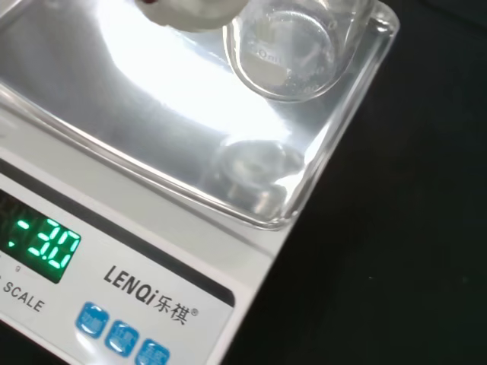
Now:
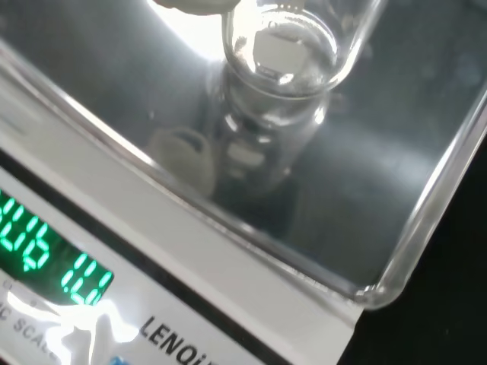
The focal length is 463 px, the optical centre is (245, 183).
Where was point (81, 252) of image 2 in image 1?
[56, 226]
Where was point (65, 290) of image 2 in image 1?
[44, 257]
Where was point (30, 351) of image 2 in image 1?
[19, 310]
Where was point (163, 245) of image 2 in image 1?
[118, 210]
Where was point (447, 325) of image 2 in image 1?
[365, 271]
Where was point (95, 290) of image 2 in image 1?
[68, 255]
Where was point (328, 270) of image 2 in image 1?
[242, 209]
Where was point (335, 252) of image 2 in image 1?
[247, 196]
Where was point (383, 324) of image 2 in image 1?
[313, 275]
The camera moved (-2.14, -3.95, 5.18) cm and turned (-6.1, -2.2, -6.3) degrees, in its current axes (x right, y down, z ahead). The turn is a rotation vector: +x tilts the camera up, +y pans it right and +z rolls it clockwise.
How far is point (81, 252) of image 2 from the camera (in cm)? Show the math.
In image 1: (56, 226)
Lens distortion: small
Without the rotation = (56, 226) rotated by (6.1, 2.2, 6.3) degrees = (76, 157)
Parallax in y = 157 - 252 = -95 px
Pixels from centre = 157 - 183 = -26 px
Depth = (focal length * move down - pixels from centre * move ahead) / parallax = (463 * (-3.95) - (-26) * 5.18) / (-95) = (-1828.85 - (-134.68)) / (-95) = -1694.17 / (-95) = 17.8 cm
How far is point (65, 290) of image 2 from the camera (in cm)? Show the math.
In image 1: (44, 257)
Lens distortion: small
Without the rotation = (44, 257) rotated by (6.1, 2.2, 6.3) degrees = (62, 186)
Parallax in y = 186 - 290 = -104 px
Pixels from centre = 186 - 183 = 3 px
Depth = (focal length * move down - pixels from centre * move ahead) / parallax = (463 * (-3.95) - 3 * 5.18) / (-104) = (-1828.85 - 15.54) / (-104) = -1844.39 / (-104) = 17.7 cm
